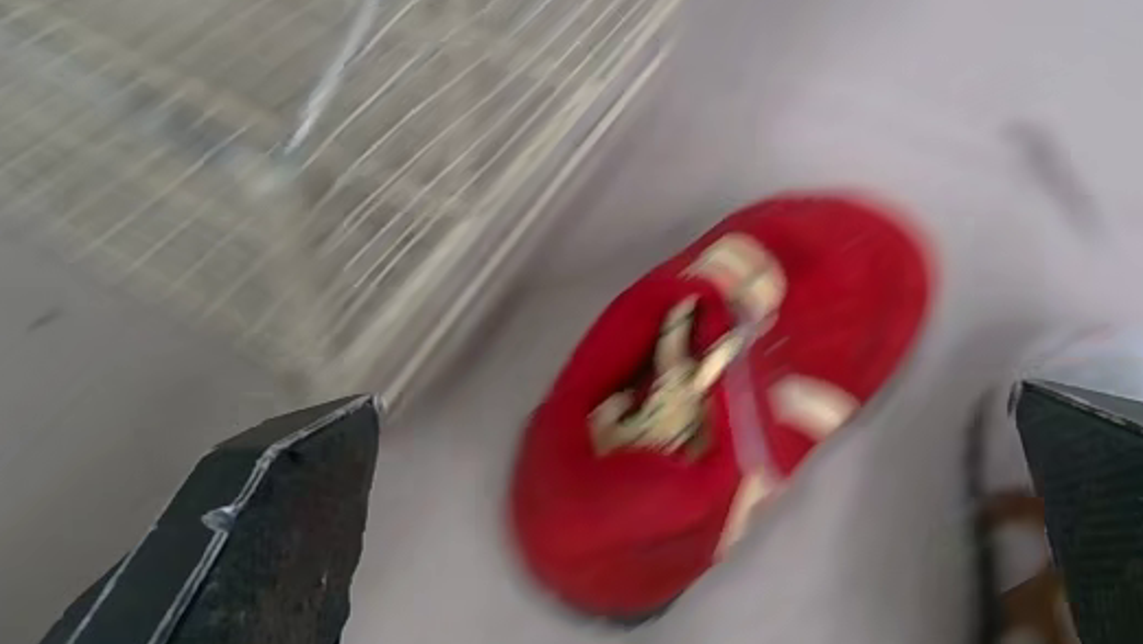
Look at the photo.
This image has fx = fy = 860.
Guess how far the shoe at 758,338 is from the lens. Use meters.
0.217 meters

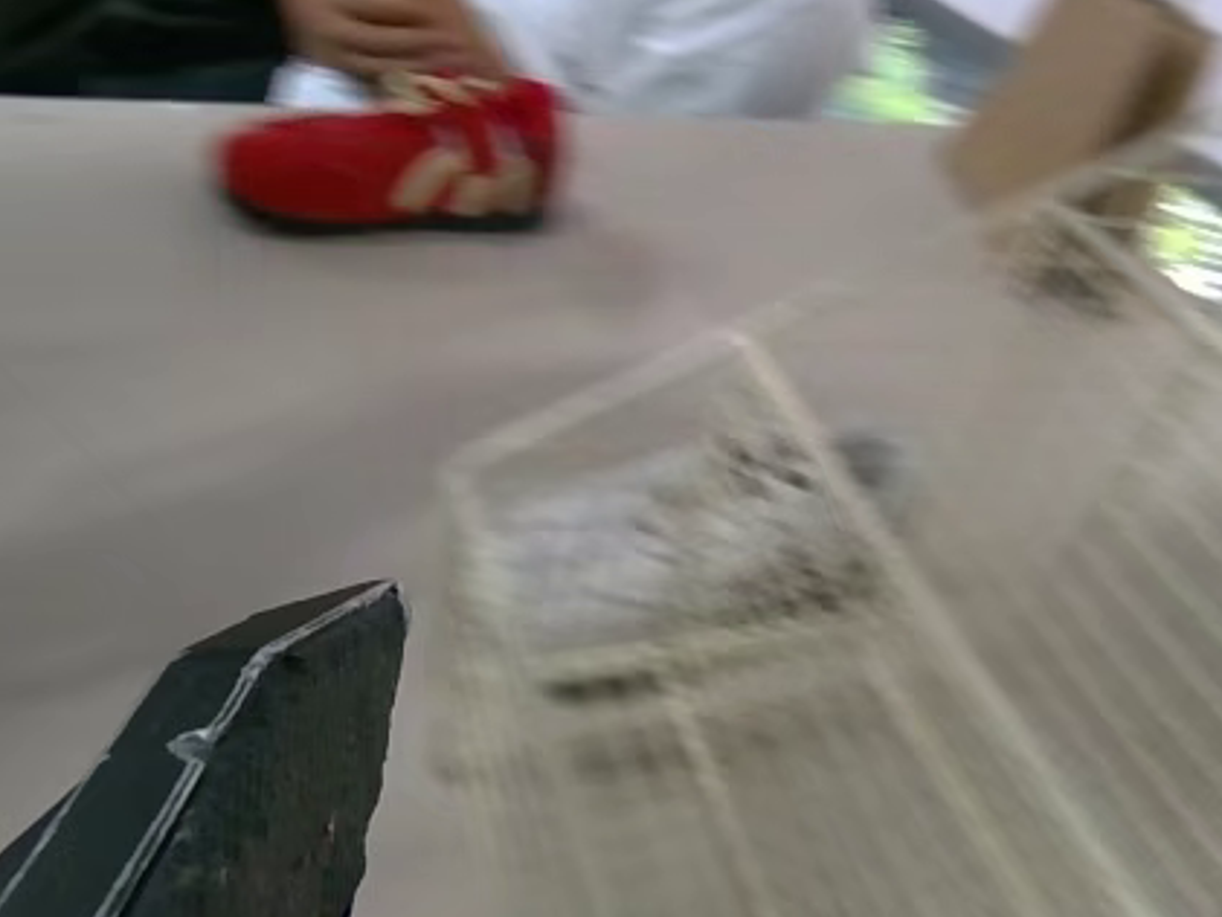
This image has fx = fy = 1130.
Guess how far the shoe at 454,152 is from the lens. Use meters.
0.501 meters

